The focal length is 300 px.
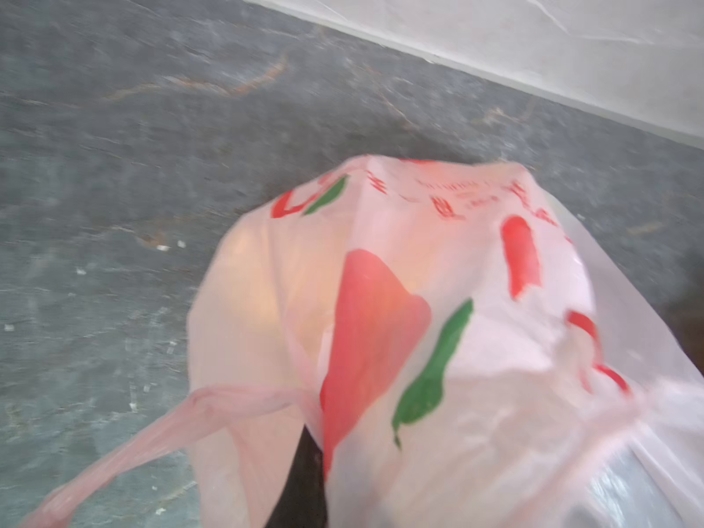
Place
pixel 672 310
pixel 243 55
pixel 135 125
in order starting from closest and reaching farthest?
pixel 135 125, pixel 243 55, pixel 672 310

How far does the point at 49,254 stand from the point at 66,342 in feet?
0.213

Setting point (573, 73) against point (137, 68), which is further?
point (573, 73)

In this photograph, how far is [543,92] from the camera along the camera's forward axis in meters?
0.426

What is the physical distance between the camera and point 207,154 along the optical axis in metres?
0.261

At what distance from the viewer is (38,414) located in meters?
0.190

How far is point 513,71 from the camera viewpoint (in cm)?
41.2

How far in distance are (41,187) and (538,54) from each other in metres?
0.561

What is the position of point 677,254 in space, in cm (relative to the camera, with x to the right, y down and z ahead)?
(44.4, -1.3, 43.9)

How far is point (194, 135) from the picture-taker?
0.853ft

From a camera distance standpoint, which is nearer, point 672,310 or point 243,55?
point 243,55

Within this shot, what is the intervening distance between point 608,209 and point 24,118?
64.1 cm

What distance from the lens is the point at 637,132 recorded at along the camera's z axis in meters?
0.474

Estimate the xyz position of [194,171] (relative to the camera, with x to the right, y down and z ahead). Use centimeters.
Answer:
(-14.3, -7.8, 25.4)

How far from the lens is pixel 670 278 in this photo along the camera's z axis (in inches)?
16.64

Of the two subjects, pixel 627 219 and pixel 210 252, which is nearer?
pixel 210 252

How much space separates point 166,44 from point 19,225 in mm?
198

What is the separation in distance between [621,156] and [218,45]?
0.551 meters

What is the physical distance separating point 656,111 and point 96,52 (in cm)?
75.5

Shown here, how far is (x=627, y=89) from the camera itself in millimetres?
451

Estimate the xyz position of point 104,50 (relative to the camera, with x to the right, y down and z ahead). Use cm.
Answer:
(-23.0, -18.5, 25.0)

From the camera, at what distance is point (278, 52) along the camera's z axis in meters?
0.306

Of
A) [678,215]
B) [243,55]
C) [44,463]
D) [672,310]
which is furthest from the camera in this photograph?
[678,215]
